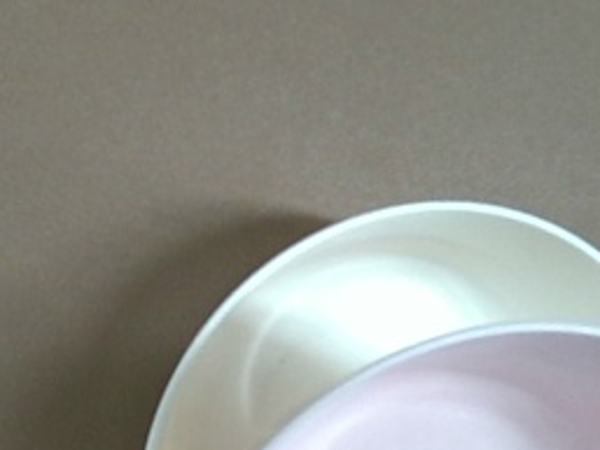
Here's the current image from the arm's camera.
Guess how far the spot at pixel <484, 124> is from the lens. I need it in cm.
Close to 22.3 cm.

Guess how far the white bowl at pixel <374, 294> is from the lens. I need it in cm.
Close to 21.2 cm.

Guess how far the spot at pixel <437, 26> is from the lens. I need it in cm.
Close to 21.9 cm.

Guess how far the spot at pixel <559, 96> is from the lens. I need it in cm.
Close to 22.9 cm.

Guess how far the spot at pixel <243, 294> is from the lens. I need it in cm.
Close to 20.0 cm.

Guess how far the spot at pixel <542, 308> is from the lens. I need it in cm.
Close to 21.8 cm.

